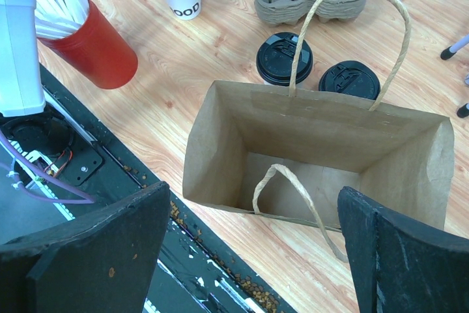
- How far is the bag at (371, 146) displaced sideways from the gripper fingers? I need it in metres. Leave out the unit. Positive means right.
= 0.137
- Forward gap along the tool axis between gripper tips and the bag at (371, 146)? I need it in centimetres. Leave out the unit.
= 14.6
